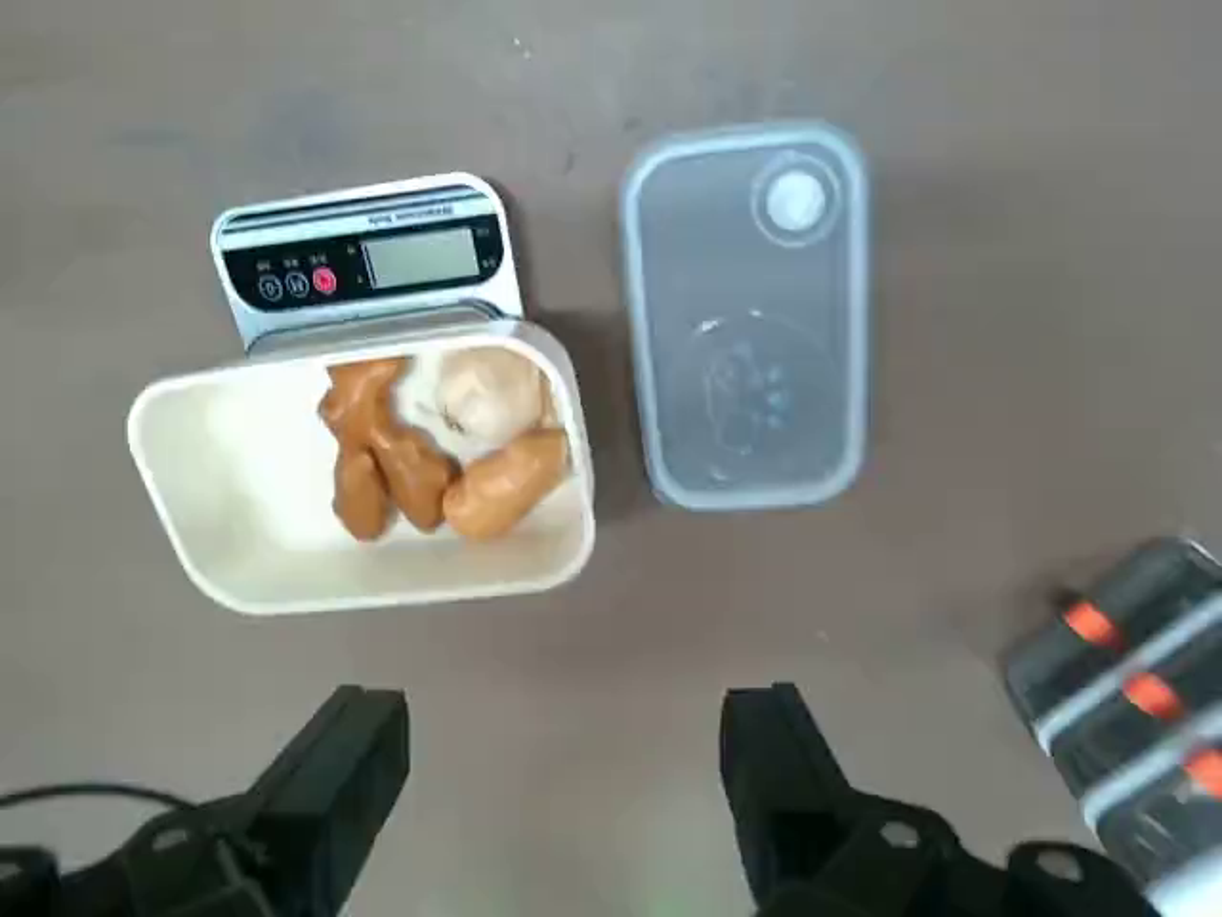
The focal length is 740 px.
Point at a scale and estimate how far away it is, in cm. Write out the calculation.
Location: (413, 247)
Edges: (355, 187), (372, 318)
Apparent size = √((372 − 355)² + (318 − 187)²) = 132 px
Physical size ≈ 6.1 cm
Distance = focal length × physical size ÷ apparent size = 740 × 6.1 ÷ 132 = 34.2 cm
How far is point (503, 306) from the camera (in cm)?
35.7
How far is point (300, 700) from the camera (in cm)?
50.2
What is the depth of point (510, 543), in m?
0.360
